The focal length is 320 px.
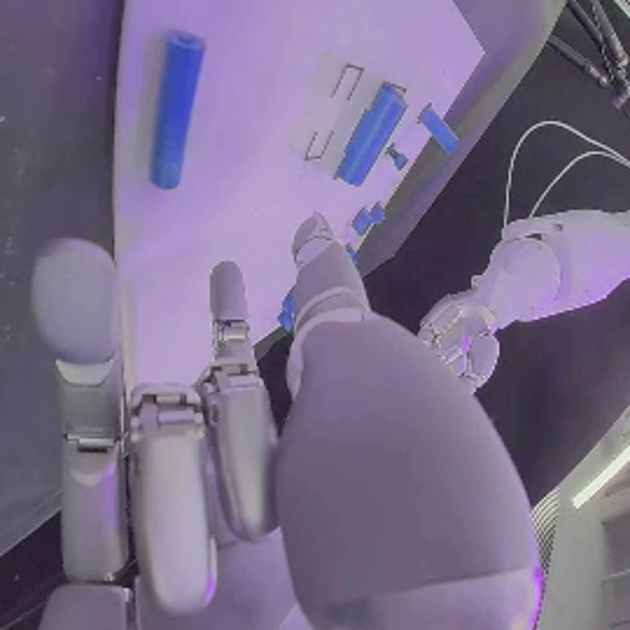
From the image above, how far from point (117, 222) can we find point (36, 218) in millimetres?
39

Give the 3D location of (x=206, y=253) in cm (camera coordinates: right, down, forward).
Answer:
(-7.2, -3.4, 20.3)

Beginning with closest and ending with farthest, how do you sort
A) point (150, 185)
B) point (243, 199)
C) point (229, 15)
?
point (229, 15) → point (150, 185) → point (243, 199)

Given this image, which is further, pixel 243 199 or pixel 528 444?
pixel 528 444

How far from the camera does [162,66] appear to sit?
0.096 meters

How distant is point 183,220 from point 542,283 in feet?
1.353

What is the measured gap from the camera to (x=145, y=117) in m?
0.105

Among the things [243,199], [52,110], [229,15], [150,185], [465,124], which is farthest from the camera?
[465,124]

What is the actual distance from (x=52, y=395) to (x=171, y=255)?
0.119m

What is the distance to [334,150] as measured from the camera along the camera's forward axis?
0.211 meters

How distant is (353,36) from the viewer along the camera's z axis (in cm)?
15.4

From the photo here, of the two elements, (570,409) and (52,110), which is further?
(570,409)

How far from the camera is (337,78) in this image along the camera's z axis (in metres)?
0.171

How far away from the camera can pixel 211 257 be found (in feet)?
0.693

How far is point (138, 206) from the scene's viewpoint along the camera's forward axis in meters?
0.132

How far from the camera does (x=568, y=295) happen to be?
0.356 m

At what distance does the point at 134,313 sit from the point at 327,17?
177 millimetres

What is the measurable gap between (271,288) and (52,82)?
275 millimetres

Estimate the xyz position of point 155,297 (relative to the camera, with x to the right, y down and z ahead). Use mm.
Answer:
(-104, -10, 191)

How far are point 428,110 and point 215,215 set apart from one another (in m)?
0.226

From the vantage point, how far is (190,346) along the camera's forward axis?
281 mm

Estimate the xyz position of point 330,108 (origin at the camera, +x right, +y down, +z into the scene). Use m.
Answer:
(0.010, -0.104, 0.185)

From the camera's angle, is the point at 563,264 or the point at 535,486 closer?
the point at 563,264
